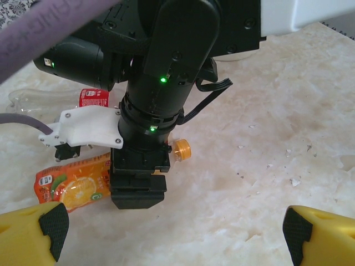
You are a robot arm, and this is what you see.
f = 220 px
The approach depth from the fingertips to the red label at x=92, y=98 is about 0.26 m.
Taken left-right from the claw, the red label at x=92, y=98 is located 0.13 m left.
